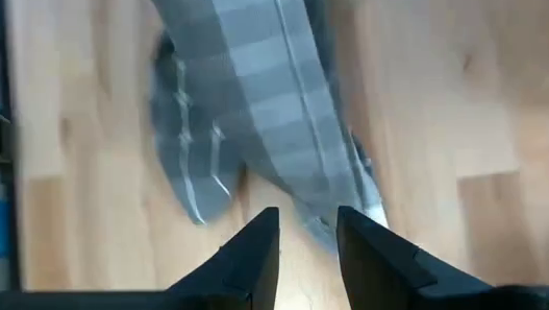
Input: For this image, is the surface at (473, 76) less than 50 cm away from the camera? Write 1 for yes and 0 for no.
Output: 1
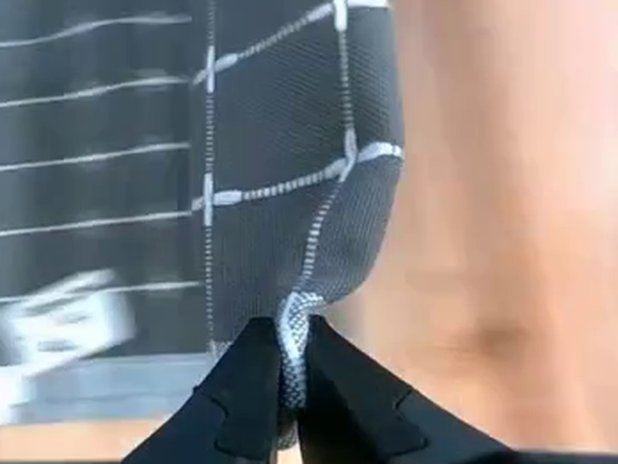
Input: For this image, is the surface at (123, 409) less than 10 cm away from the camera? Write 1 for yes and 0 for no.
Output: 0
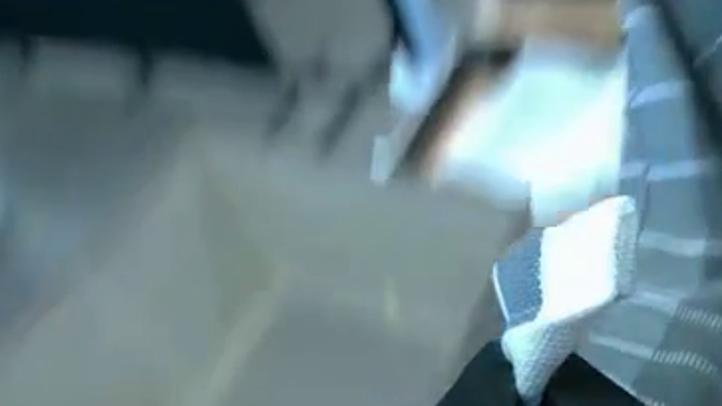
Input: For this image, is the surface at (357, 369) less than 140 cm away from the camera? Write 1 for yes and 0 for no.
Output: 1
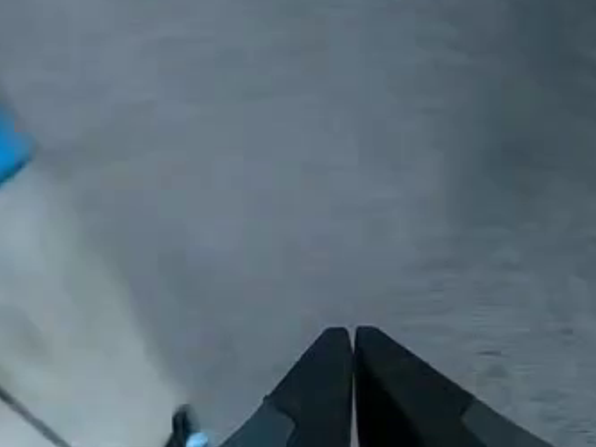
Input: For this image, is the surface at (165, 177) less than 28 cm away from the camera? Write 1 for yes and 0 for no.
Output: 1
